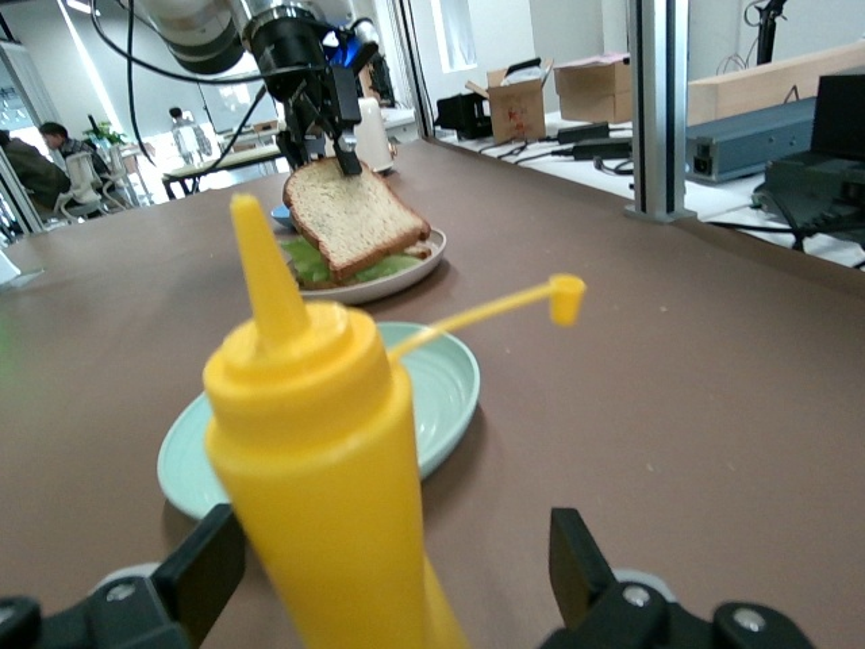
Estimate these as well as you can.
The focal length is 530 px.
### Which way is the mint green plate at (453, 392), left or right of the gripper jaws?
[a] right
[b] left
[a]

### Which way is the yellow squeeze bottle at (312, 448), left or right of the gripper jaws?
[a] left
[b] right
[a]

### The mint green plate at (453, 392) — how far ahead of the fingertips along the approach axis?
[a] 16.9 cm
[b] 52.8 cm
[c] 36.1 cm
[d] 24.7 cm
[a]

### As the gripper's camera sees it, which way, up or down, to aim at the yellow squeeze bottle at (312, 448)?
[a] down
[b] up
[b]

